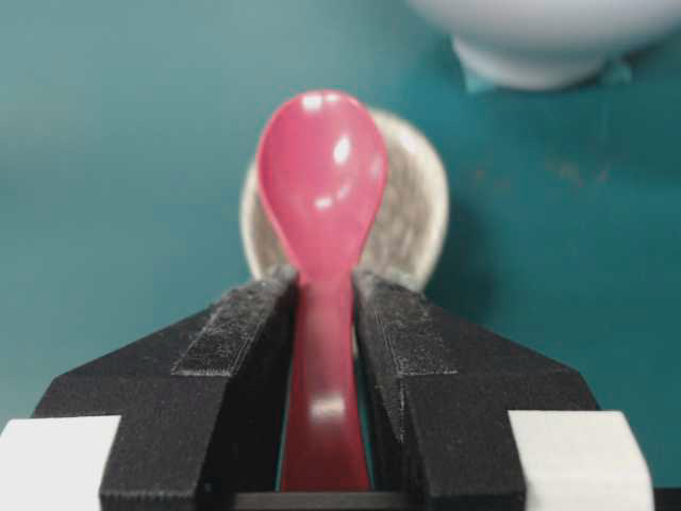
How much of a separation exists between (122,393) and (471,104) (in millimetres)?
219

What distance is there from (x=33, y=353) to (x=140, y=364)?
141 millimetres

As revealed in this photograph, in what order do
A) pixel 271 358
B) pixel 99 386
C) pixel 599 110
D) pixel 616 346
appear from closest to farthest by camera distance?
pixel 99 386 → pixel 271 358 → pixel 616 346 → pixel 599 110

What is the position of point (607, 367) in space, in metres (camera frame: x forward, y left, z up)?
(0.202, -0.079, -0.030)

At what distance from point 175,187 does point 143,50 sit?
0.086m

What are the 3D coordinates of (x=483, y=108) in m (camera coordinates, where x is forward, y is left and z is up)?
(0.271, -0.058, 0.062)

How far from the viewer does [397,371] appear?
0.096 meters

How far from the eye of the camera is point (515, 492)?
0.076 metres

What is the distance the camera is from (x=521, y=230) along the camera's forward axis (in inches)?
9.22

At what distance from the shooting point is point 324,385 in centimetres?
13.2

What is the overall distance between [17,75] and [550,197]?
0.746ft

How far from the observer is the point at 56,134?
27.5 centimetres

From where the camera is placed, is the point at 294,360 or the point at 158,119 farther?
the point at 158,119

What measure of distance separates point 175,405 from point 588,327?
0.527ft

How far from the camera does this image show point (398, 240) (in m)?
0.214

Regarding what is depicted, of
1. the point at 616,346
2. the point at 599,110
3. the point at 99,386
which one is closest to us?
the point at 99,386

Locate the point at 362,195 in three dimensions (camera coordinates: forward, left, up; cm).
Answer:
(19.6, -0.7, 2.0)

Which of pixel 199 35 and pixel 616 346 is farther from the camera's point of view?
pixel 199 35

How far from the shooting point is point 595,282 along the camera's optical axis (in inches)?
8.65

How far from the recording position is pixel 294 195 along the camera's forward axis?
0.653ft

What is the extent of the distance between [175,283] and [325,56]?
0.412 feet

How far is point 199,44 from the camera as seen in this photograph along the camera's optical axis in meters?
0.305

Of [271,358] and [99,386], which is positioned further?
[271,358]
